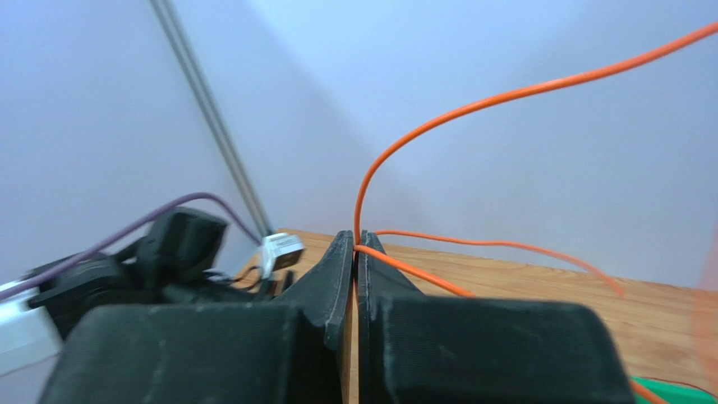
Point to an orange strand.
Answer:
(472,108)

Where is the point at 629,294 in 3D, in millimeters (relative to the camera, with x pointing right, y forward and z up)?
(474, 617, -162)

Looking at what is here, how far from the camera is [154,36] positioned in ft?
2.442

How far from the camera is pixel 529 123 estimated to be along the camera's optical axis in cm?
56.4

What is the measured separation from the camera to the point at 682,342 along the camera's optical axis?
0.534 metres

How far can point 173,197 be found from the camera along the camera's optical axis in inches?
31.95

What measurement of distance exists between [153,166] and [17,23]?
0.306 m

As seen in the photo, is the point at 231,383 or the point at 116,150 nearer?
the point at 231,383

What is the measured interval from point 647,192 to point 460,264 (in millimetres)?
348

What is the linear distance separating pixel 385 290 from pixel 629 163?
1.984 feet

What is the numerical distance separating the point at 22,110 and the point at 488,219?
82.6 cm

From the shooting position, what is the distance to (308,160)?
0.832 m

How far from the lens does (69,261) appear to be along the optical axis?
32.6cm

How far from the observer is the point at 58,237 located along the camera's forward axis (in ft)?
2.078

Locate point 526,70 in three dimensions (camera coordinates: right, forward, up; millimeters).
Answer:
(251, 523, 190)

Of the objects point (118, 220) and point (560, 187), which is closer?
point (560, 187)

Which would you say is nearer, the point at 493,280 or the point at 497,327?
the point at 497,327

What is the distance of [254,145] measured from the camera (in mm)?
881
